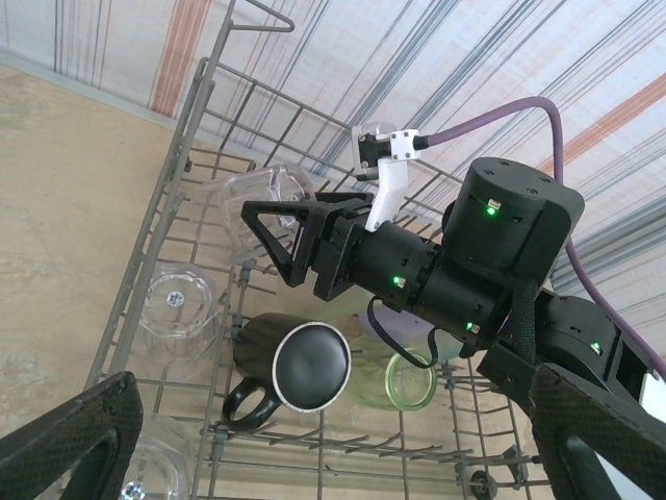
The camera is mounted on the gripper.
Please compute the straight-line distance between the point at <71, 126> and the point at <490, 53>. Give it in cm.
Answer: 55.0
Next, the distance between the point at <137, 168> and the point at <536, 159>. Give it in cm.
Answer: 63.3
Between the point at <461, 26> and the point at <85, 75>, what's the distance? Give it in cm.
Answer: 50.7
Could you estimate how far the point at <85, 75> is from the camera? Give it in cm.
Answer: 55.2
What's the distance to the point at <137, 168> from the camera position? Give it in cm.
Answer: 51.7
